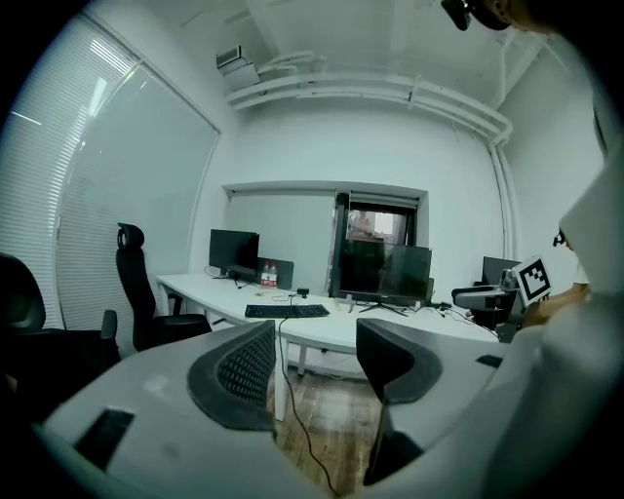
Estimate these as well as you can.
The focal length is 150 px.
Query: Measure the straight-line distance from point x=260, y=257 to point x=358, y=152. I need it in m. Answer in JSON.
Result: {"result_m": 1.3}
Query: Depth reading at point x=261, y=288? I need it in m. Answer in JSON.
Result: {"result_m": 1.1}
Query: Give me the range from the camera to point x=358, y=152. I need it in m. Answer in JSON.
Result: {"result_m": 1.2}
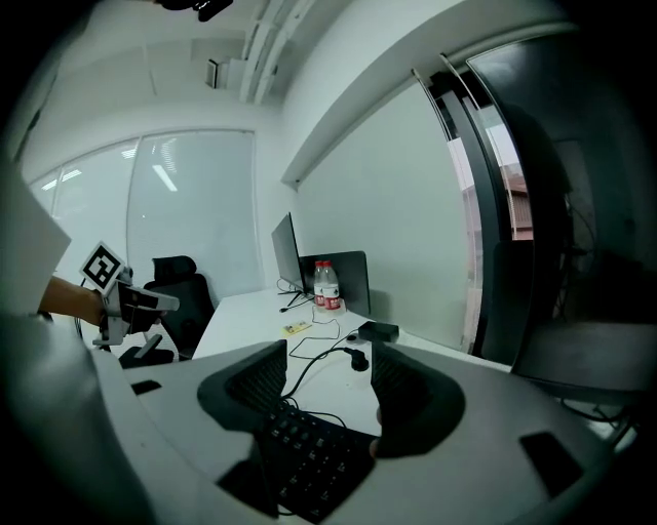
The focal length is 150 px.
Query: Measure the straight-line distance from point x=375, y=236 to point x=224, y=275. I need it in m. Answer in JSON.
Result: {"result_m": 1.2}
Query: Depth reading at point x=375, y=236? I need it in m. Answer in JSON.
Result: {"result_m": 0.7}
Query: Give me the range from the camera to point x=394, y=276. I need it in m. Answer in JSON.
Result: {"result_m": 0.6}
